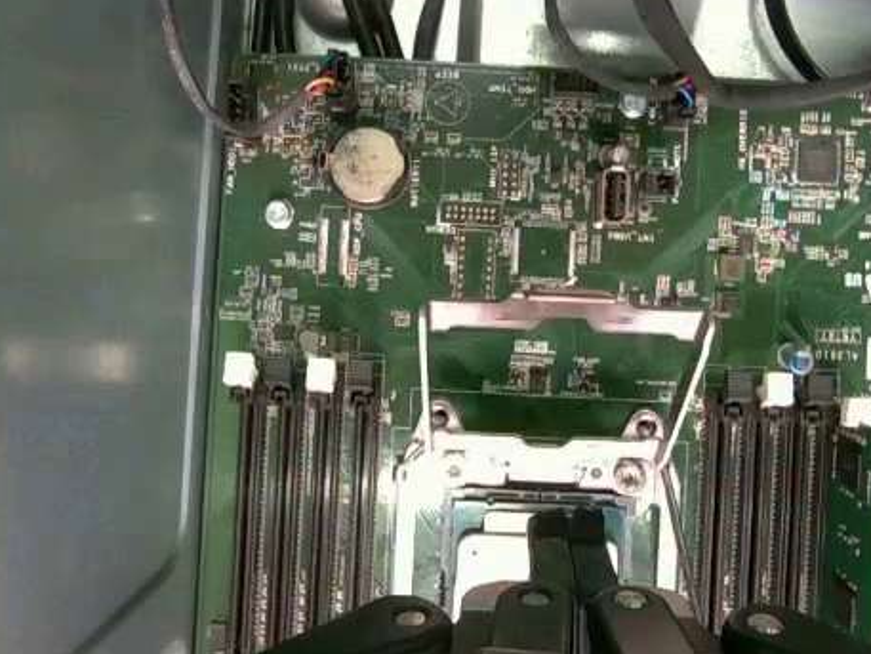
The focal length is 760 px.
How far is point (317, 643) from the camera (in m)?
0.094
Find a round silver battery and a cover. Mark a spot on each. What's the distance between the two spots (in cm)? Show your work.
Round silver battery: at (364, 163), depth ~ 19.9 cm
Cover: at (563, 317), depth ~ 20.2 cm
Offset in the image plane ~ 6.6 cm
Depth offset = 20.2 - 19.9 = 0.3 cm
Total distance = sqrt(offset in the image plane**2 + depth offset**2) = sqrt(6.6**2 + 0.3**2) = 6.6 cm
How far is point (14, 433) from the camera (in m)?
0.124
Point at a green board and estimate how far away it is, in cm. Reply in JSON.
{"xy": [744, 248], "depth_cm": 20.5}
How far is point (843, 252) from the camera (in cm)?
20.6
